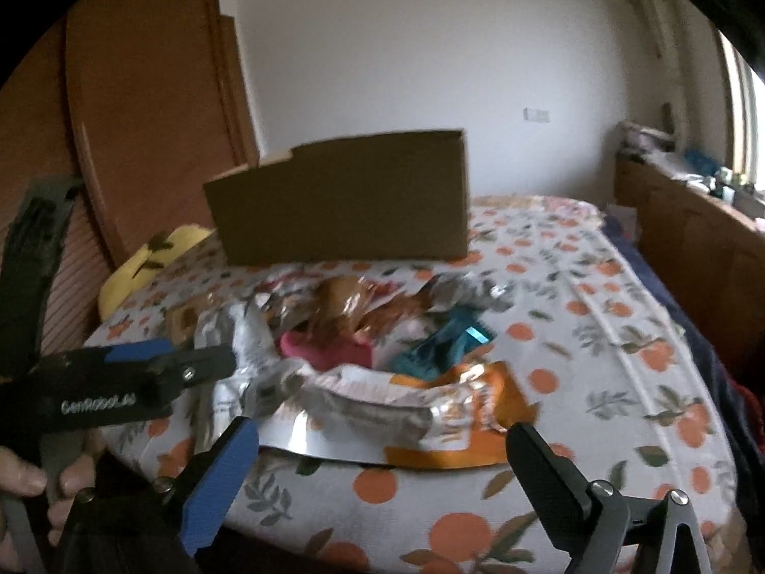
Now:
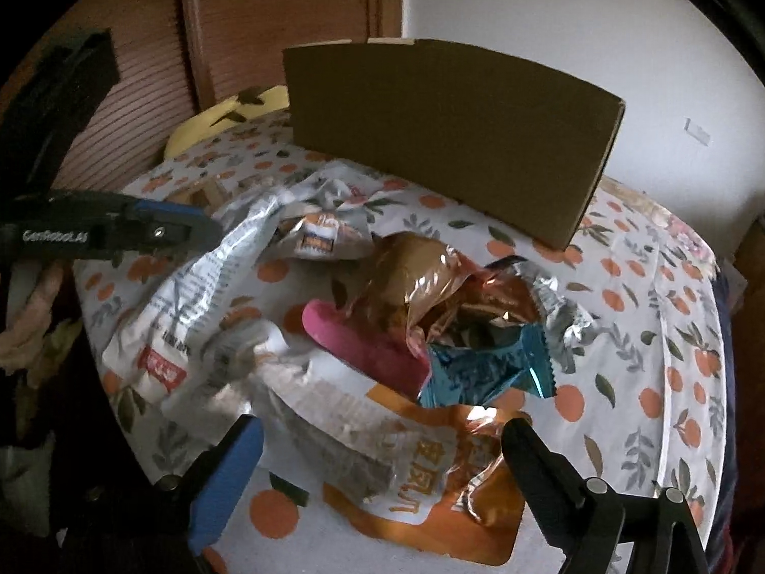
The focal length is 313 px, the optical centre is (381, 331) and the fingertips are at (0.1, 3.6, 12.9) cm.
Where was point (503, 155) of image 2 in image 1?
[398, 211]
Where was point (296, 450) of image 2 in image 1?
[353, 430]
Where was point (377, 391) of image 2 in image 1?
[396, 378]
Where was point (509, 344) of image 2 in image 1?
[447, 322]
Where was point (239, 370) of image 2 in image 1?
[287, 391]
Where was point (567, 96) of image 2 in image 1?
[421, 147]
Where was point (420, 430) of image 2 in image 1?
[436, 387]
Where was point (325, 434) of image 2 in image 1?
[375, 404]
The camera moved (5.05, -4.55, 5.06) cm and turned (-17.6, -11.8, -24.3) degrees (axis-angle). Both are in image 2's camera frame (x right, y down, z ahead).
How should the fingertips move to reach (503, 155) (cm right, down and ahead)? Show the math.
Same point in image 1: (398, 211)
Lens distortion: too large to triangulate
Depth by eye ≈ 17.7 cm
Right of the camera ≈ 8.3 cm
Down from the camera ≈ -12.1 cm
Offset = (right, down, depth) - fingertips = (8.3, -12.1, 17.7) - (0.1, 3.6, 12.9) = (8.2, -15.7, 4.8) cm
Would closing now pinch that exact spot? no
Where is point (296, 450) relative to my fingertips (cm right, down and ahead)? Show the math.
Same point in image 1: (353, 430)
Lens distortion: small
With the camera's turn undone = (353, 430) rotated by (17.6, 11.8, 24.3) degrees = (399, 327)
Shift in y = 327 - 450 = -123 px
Pixels from centre = 327 - 331 = -4 px
Depth = (focal length * move down - pixels from centre * move ahead) / shift = (313 * (-4.55) - (-4) * 5.06) / (-123) = (-1424.15 - (-20.24)) / (-123) = -1403.91 / (-123) = 11.4 cm
Right of the camera ≈ -3.4 cm
Down from the camera ≈ 4.7 cm
Offset = (right, down, depth) - fingertips = (-3.4, 4.7, 11.4) - (0.1, 3.6, 12.9) = (-3.5, 1.1, -1.5) cm
Would closing now pinch that exact spot? maybe
